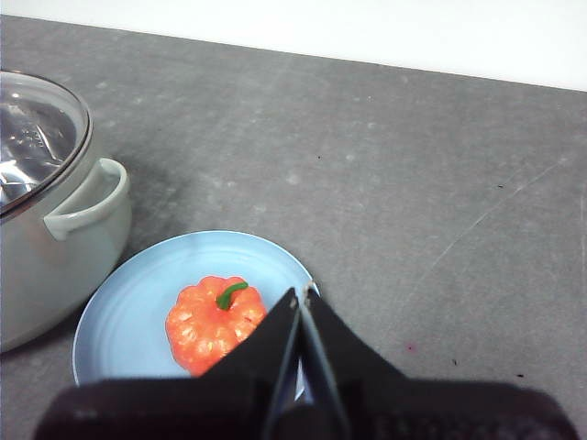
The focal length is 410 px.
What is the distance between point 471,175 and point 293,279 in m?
0.279

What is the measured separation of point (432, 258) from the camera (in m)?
0.424

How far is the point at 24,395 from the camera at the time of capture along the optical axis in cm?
31.9

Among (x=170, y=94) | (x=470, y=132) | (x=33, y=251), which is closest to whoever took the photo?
(x=33, y=251)

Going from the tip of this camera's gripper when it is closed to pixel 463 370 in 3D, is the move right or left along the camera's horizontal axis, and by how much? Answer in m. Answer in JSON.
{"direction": "right", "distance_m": 0.134}

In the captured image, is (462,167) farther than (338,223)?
Yes

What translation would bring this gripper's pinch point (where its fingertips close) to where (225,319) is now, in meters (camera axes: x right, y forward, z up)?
(-0.056, 0.173, -0.049)

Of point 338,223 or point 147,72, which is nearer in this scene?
point 338,223

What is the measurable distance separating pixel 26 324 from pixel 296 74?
532mm

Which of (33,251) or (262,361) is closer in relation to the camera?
(262,361)

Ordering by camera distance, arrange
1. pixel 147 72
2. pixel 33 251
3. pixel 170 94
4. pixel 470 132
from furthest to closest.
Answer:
1. pixel 147 72
2. pixel 170 94
3. pixel 470 132
4. pixel 33 251

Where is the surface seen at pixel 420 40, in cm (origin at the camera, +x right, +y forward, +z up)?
(19.7, 68.4, 29.4)

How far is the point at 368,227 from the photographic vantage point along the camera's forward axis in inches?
17.76

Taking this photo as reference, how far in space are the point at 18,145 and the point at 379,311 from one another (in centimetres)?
38.6

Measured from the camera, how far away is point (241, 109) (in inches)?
23.96

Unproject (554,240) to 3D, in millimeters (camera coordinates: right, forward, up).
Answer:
(270, 443, -23)

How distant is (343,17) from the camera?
0.687 meters

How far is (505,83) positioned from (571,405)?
0.528 meters

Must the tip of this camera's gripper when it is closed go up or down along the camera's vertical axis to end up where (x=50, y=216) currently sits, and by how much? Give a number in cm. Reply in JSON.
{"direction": "up", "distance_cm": 2.7}

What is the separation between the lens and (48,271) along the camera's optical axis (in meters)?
0.304

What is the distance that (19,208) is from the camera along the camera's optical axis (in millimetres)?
272

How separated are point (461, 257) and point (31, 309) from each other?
1.261ft

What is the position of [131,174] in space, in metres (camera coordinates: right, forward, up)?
(-0.204, 0.501, 0.053)

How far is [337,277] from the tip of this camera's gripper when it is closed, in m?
0.276

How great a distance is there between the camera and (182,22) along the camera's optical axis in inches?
29.88

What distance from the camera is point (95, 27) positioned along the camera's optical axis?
796 millimetres

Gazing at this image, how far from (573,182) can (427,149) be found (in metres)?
0.178
